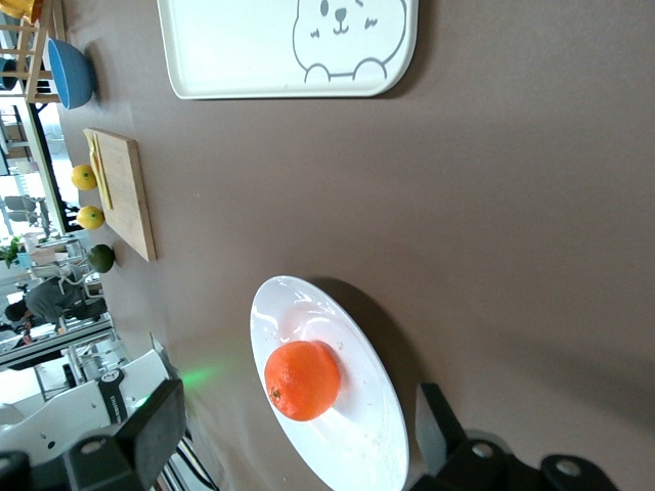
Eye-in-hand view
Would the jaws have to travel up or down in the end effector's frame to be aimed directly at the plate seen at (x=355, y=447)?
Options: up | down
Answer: down
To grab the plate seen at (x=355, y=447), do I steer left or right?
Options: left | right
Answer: right
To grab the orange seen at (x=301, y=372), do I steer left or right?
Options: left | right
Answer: left
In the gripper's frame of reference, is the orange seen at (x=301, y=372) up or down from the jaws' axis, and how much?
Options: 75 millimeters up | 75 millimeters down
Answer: 75 millimeters down
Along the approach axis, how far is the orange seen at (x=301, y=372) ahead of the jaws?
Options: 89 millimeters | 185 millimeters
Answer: 185 millimeters
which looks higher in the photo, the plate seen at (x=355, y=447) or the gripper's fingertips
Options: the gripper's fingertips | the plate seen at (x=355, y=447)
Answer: the gripper's fingertips
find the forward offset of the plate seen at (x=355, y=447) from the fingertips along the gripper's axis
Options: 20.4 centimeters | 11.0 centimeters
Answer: 20.4 centimeters
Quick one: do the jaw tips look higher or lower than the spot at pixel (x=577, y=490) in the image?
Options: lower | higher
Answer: higher
